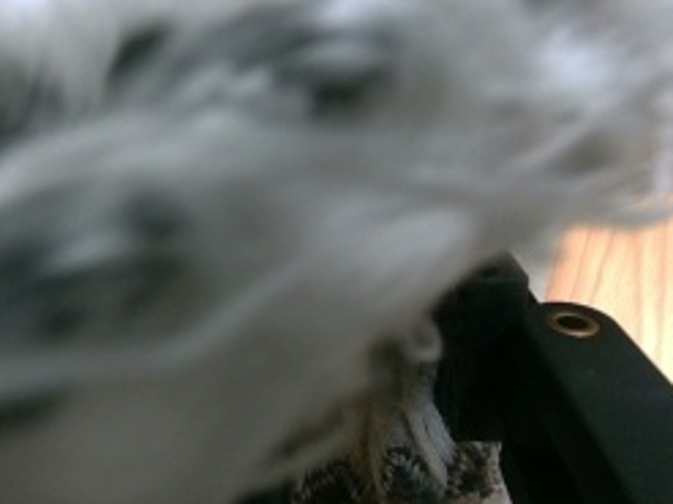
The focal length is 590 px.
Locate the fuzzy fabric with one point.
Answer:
(164, 197)

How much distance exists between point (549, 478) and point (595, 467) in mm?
15

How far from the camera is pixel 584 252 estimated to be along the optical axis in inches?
6.22

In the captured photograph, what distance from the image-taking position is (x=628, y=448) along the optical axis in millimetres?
54

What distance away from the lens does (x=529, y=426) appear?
73 mm

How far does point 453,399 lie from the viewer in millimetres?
82

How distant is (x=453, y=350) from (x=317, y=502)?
2.9cm

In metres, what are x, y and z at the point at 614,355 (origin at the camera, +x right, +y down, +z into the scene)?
(0.032, 0.012, 0.068)

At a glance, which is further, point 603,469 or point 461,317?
point 461,317

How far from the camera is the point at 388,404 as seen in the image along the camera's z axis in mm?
82

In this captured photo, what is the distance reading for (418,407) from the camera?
8.2cm

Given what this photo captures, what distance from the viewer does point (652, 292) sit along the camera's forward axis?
14.9cm

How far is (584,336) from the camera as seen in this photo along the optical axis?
7.2cm

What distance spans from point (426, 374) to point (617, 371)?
0.081 feet

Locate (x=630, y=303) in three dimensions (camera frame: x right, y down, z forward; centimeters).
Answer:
(7.3, 1.3, 14.8)
